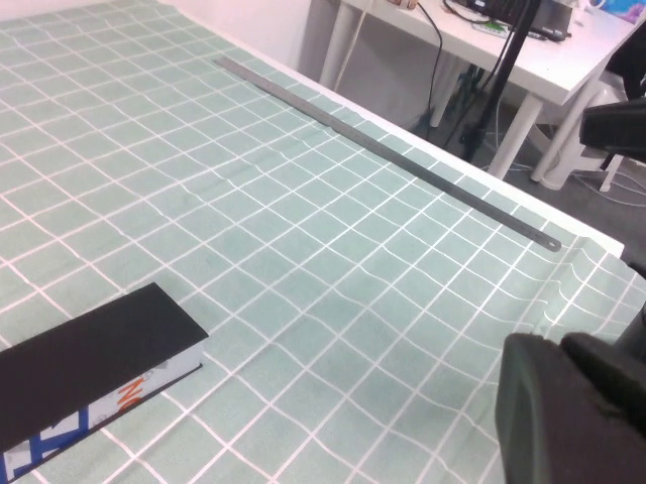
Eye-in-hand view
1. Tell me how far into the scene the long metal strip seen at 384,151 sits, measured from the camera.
0.723 m
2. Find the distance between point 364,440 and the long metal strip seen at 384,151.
0.388 m
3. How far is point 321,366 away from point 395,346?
0.069 m
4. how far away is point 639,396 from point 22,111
0.674 m
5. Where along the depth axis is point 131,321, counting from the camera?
0.417 m
